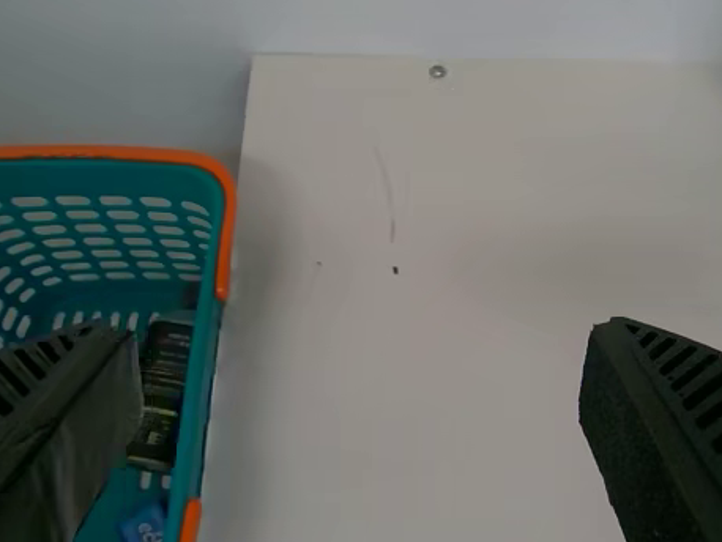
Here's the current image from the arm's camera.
Query: How far off is the surface at (675, 29) from the surface at (457, 334), in inches?
Result: ~13.8 inches
Query: Where along the depth axis is the surface at (87, 81), counting from the camera, in inches?
Result: ~23.9 inches
Query: Which is closer to where the photo was taken from, the surface at (517, 300) or the surface at (675, 29)?
Result: The surface at (517, 300)
Query: camera to the surface at (457, 334) distance pls
I need it in inches.
Result: ~17.6 inches
Query: From this vantage point, how far off is the surface at (366, 520), in inches?
Result: ~15.4 inches
Query: So how far away from us is the surface at (282, 356) in this picture, in inches?
Result: ~17.5 inches
Query: I want to know how far the surface at (380, 84) is from the camera. I need it in inches.
Result: ~22.1 inches
Query: How far is it from the surface at (517, 300) over to the surface at (282, 356), in inches?
Result: ~7.1 inches
